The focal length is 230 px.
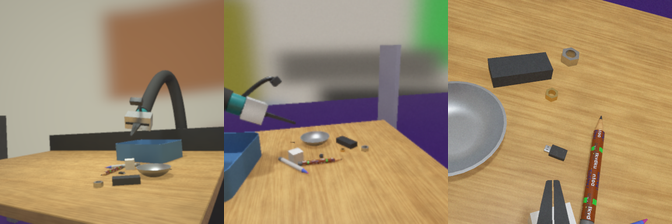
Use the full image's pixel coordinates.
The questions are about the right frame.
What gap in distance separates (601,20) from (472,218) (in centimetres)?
38.9

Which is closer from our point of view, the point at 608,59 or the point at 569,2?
the point at 608,59

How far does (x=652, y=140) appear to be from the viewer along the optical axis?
12.19 inches

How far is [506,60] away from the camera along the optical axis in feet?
1.04

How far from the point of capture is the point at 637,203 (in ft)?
0.85

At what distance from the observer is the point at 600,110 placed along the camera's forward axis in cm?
32.3

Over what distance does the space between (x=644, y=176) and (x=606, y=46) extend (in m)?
0.23

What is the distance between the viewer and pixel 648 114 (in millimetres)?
334

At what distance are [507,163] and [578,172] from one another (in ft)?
0.26

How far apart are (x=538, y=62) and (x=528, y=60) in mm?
15

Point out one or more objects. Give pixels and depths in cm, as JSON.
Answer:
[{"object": "block", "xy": [520, 69], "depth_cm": 31.3}, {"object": "bowl", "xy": [453, 128], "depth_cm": 26.7}, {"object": "plug", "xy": [556, 152], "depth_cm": 26.9}, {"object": "nut", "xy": [552, 92], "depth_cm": 32.1}, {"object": "marker", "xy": [593, 176], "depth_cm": 25.3}]

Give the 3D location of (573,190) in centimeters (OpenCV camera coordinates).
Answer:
(1.4, 8.6, 25.5)

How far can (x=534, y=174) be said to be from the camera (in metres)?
0.26

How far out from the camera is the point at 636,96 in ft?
1.15

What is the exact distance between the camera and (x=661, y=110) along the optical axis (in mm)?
342

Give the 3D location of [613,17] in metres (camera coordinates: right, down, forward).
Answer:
(0.105, -0.185, 0.457)

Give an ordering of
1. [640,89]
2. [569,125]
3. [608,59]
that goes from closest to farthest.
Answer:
[569,125] < [640,89] < [608,59]
